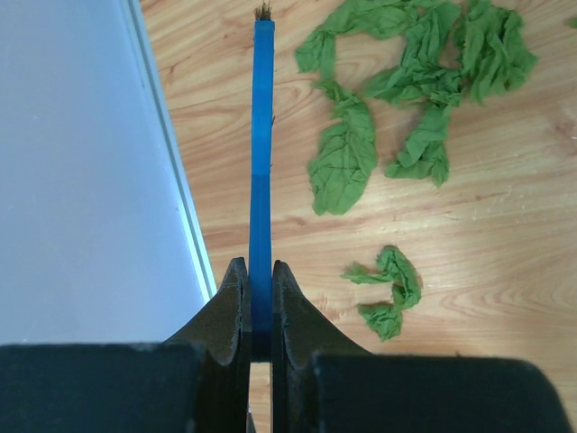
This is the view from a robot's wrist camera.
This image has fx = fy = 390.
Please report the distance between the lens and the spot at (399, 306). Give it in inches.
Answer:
13.2 inches
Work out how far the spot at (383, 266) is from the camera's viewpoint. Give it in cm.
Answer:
33.9 centimetres
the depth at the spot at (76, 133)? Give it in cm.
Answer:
35.7 centimetres
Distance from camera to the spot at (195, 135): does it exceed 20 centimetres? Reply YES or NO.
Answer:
YES
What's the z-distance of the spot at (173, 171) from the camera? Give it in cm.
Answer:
44.1 centimetres
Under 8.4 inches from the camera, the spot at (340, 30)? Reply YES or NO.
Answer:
NO
